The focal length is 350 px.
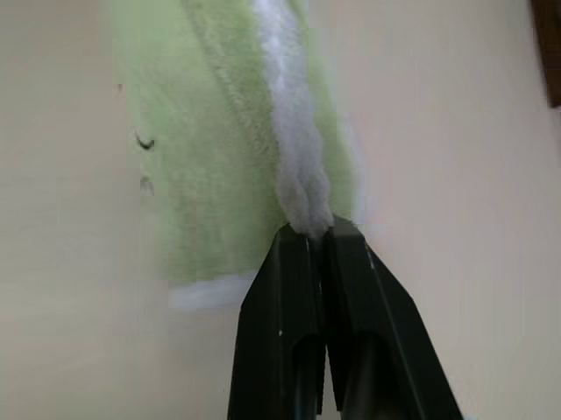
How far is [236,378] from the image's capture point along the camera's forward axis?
0.185 feet

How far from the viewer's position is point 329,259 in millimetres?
72

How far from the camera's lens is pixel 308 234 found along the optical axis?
0.079 meters
